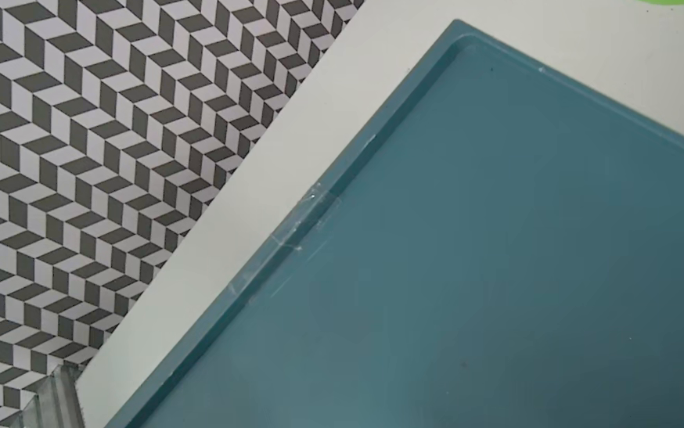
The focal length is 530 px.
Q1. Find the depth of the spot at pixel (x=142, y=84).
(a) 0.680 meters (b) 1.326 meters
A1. a

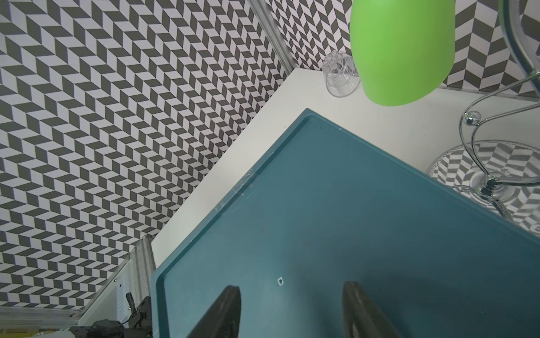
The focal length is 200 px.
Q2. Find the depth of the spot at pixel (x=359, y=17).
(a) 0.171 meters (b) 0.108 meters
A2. a

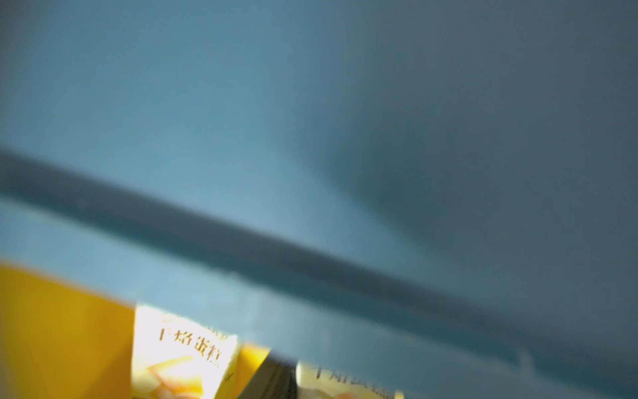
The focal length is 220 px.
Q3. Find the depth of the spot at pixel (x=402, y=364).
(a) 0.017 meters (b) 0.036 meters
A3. b

